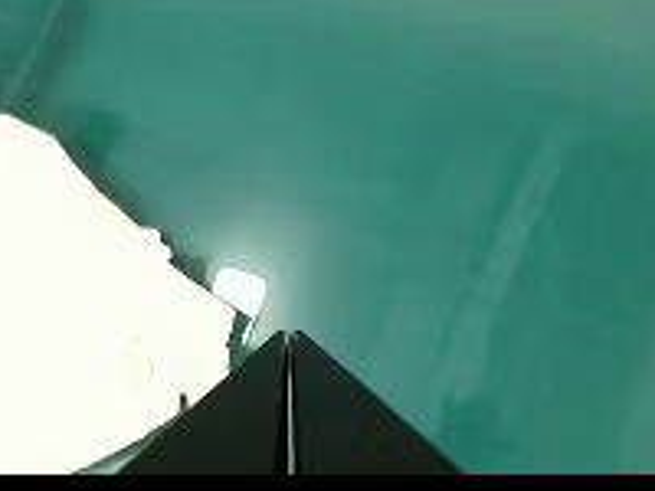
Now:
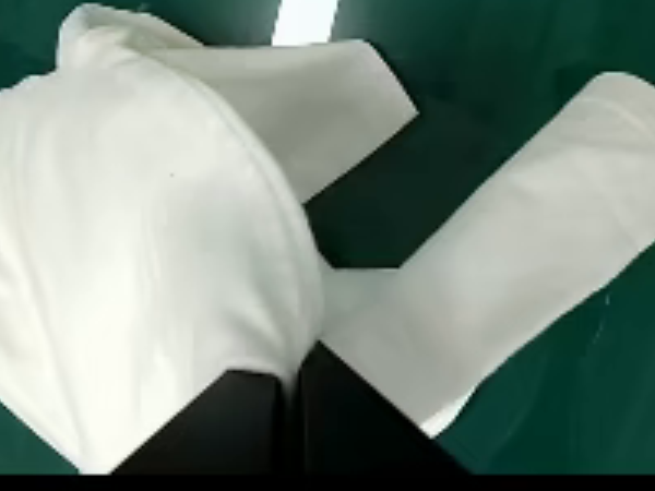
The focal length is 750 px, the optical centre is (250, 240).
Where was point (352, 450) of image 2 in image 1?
on the gripper
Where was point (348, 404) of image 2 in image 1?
on the gripper
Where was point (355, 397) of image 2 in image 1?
on the gripper
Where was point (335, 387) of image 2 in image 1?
on the gripper
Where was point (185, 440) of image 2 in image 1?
on the gripper
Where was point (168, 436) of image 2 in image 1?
on the gripper
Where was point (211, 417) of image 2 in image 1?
on the gripper
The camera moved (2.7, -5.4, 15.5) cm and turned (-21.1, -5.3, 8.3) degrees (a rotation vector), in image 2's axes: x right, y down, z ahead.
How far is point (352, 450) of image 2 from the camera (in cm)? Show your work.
Same point in image 1: it moves with the camera, so can't triangulate
Depth ≈ 11.2 cm
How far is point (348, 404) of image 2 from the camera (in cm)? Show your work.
Same point in image 1: it moves with the camera, so can't triangulate
Depth ≈ 12.8 cm
